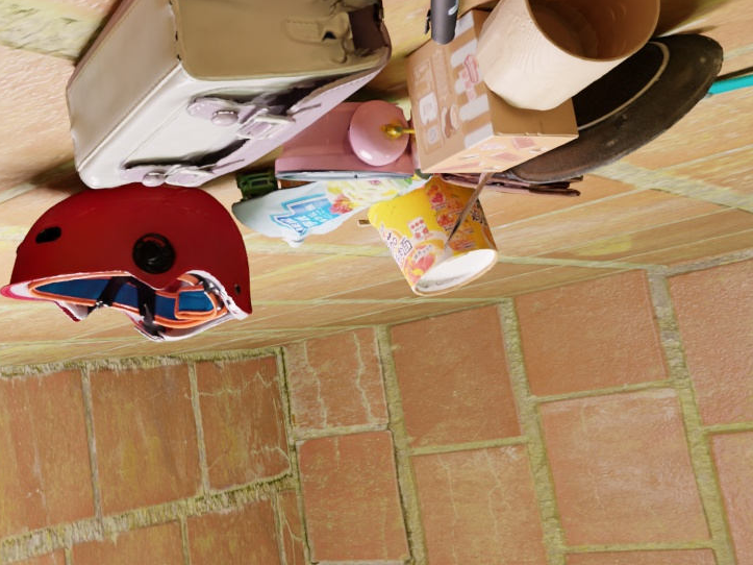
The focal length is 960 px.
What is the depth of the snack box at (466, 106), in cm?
70.2
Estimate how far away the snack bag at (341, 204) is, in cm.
98.7
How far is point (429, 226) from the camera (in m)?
1.07
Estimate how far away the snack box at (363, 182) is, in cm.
104.5
